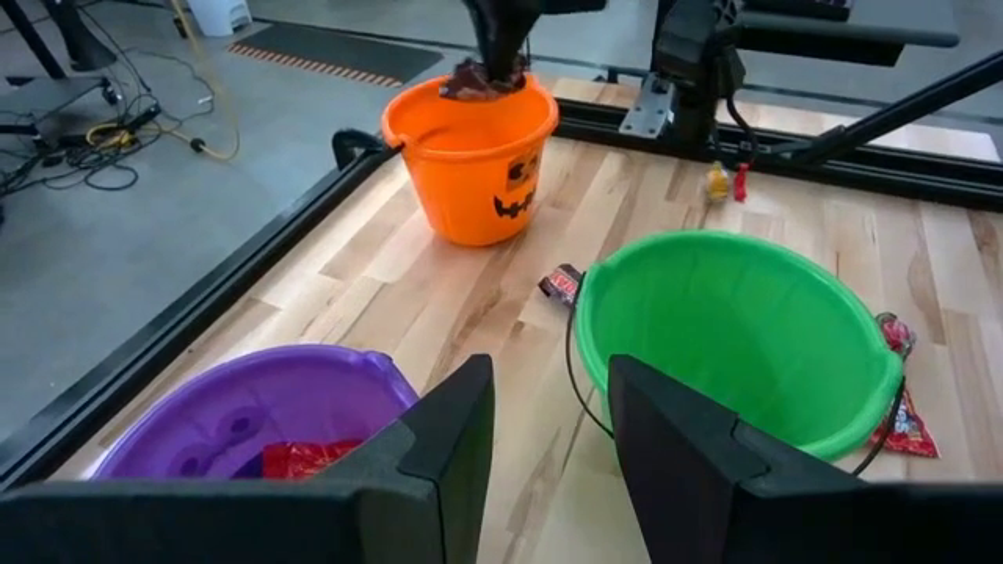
point-to-point distance the purple bucket at pixel (322, 394)–the red packet at pixel (293, 459): 2.3 in
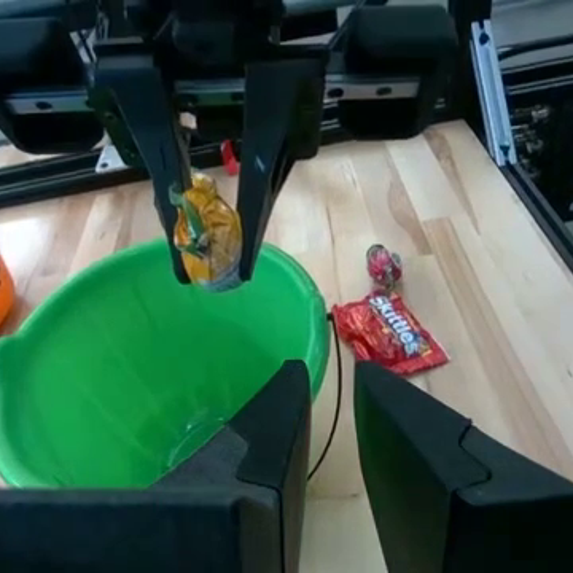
point-to-point distance the green basket at pixel (140, 357)–the small red-wrapped candy bar at pixel (381, 328): 6.8 in
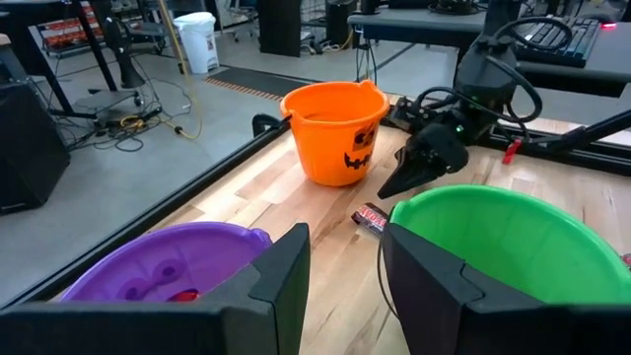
point-to-point distance the green basket at pixel (514, 236)–the bucket at pixel (336, 109): 13.9 in
